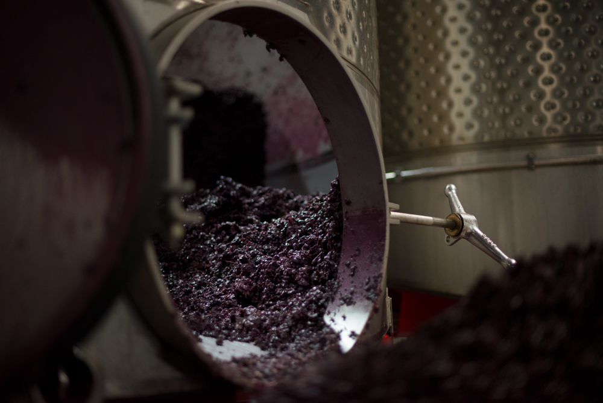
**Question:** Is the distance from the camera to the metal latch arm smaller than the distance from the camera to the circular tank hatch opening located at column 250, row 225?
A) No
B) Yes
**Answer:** B

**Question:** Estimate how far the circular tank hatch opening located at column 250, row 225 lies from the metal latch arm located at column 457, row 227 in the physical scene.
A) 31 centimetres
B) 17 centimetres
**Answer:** A

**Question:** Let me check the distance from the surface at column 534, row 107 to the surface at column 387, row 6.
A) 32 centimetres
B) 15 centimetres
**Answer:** A

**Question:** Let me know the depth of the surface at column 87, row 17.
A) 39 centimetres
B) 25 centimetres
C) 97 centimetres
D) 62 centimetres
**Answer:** A

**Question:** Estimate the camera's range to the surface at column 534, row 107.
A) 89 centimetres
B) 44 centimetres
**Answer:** A

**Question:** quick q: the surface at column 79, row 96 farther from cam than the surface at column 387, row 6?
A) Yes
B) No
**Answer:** B

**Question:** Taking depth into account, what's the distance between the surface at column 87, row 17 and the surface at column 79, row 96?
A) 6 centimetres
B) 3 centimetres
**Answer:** A

